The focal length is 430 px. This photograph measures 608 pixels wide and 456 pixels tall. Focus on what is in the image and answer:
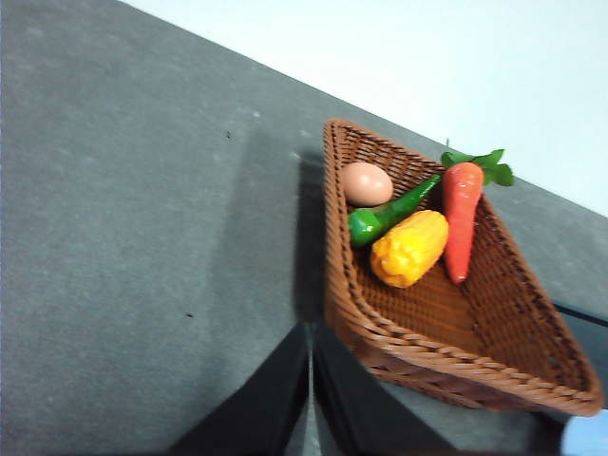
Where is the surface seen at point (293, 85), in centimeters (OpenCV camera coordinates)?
(-2.9, -23.0, 69.3)

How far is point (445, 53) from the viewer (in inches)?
27.88

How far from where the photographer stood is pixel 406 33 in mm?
687

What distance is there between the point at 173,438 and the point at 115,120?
29.3 centimetres

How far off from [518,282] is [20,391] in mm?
354

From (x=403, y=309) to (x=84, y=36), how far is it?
46.6 cm

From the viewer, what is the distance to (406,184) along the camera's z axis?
493 millimetres

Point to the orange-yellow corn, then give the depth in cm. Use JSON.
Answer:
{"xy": [410, 247], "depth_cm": 32.8}

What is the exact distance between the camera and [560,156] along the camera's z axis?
0.83 m

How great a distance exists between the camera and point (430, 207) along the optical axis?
0.49 m

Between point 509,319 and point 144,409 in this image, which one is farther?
point 509,319

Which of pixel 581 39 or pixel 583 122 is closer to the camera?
pixel 581 39

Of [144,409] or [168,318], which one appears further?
[168,318]

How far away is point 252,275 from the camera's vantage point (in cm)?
31.5

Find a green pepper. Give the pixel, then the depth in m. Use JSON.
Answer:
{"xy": [385, 215], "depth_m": 0.386}

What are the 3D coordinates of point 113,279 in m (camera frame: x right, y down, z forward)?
(-0.119, 0.031, 0.260)

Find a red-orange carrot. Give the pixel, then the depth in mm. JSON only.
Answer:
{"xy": [463, 217], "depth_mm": 431}

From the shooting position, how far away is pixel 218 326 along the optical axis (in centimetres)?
26.8

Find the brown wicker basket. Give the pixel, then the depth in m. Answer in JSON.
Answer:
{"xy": [427, 314], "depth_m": 0.354}

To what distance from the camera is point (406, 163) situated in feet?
1.59

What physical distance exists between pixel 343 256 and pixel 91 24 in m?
0.48
